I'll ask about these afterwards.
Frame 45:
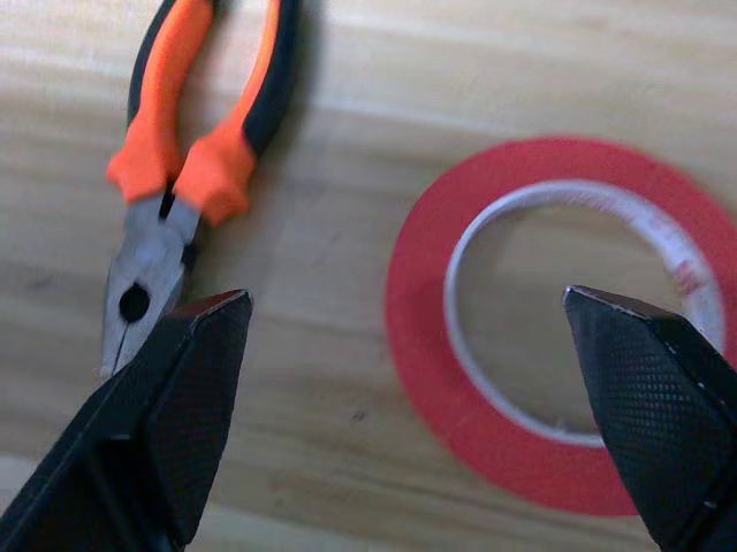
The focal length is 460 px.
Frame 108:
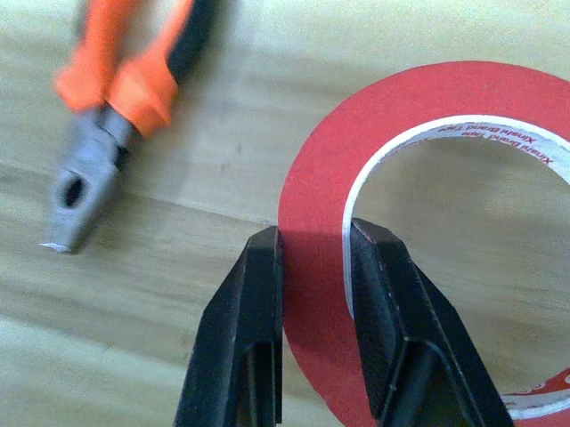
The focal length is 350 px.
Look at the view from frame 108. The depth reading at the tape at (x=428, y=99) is 3.7 inches.
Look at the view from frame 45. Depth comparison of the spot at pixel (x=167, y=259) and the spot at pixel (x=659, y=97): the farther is the spot at pixel (x=659, y=97).
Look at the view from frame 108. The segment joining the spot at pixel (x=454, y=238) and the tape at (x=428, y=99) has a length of 2.3 inches.
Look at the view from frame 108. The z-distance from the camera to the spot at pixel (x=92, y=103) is 5.1 inches.
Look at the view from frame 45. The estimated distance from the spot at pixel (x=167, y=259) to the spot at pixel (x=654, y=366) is 4.8 inches.
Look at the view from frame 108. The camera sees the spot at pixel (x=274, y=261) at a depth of 2.9 inches.
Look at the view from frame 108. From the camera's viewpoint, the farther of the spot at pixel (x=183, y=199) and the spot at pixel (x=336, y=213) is the spot at pixel (x=183, y=199).
